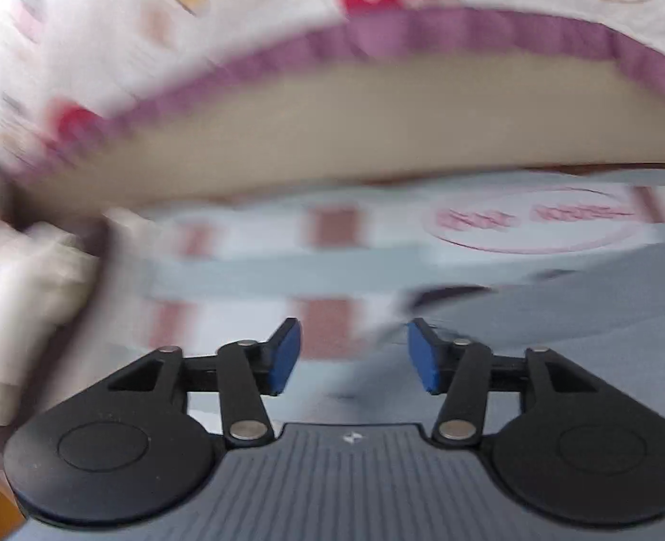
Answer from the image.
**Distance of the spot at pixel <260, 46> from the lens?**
Its depth is about 31.0 centimeters.

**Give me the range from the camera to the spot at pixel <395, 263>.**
Maybe 34.8 centimeters.

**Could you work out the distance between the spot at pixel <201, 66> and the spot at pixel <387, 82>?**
I get 20.3 centimeters.

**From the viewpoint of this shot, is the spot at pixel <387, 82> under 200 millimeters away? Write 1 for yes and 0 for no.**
0

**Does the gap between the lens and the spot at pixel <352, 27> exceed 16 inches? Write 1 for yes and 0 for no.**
0

